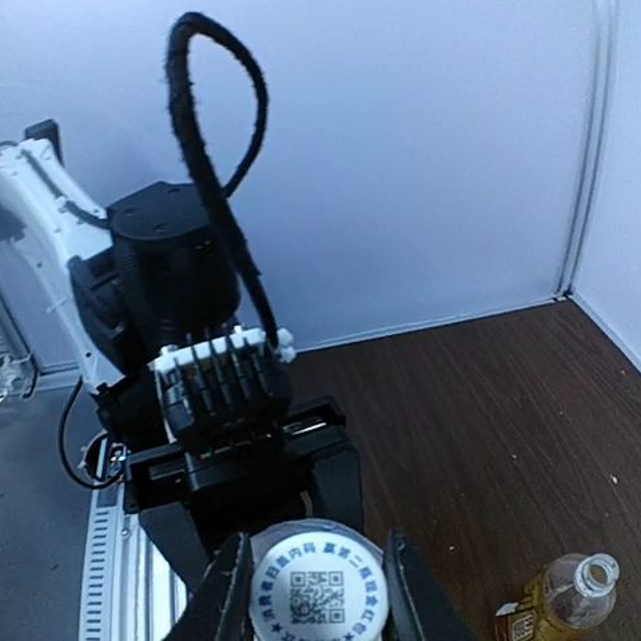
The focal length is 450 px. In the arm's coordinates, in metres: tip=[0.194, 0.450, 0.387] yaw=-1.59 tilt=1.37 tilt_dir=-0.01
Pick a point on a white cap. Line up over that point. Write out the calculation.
White cap: pixel (319, 584)
Going straight down, the gripper lands at: (317, 560)
Error right in the image ≈ 0.001 m
Error up in the image ≈ -0.008 m
Image right, in the arm's axes = (cos(yaw), sin(yaw)) = (cos(-1.59), sin(-1.59)) = (-0.019, -1.000)
Image up, in the arm's axes = (-sin(yaw), cos(yaw)) = (1.000, -0.019)
Move = error right × image right + error up × image up = 0.001 × (-0.019, -1.000) + (-0.008) × (1.000, -0.019) = (-0.008, -0.001) m
Goal = tip + move = (0.194, 0.450) + (-0.008, -0.001) = (0.186, 0.449) m
Length of the move = √((-0.008)² + (-0.001)²) = 0.008 m
Lined up before the move (within 0.02 m)? 0.008 < 0.02, so yes
